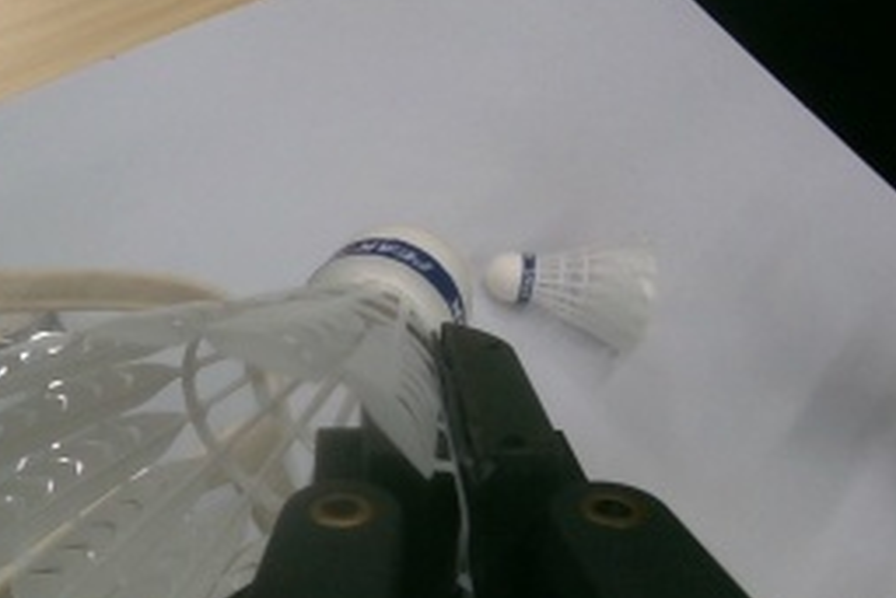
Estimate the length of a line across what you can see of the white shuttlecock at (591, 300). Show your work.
True span ≈ 7.1 cm
Edge pixels: (502, 300), (652, 300)
Span in pixels = 652 - 502 = 150 px
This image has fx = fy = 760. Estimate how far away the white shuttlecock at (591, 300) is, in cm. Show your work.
Distance from the camera = focal length · true span / span in pixels = 760 · 7.1 / 150 = 36.0 cm
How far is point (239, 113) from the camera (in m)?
0.40
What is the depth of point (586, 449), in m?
0.38
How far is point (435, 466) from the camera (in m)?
0.09
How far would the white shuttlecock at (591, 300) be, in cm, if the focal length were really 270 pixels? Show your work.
Distance from the camera = focal length · true span / span in pixels = 270 · 7.1 / 150 = 12.8 cm
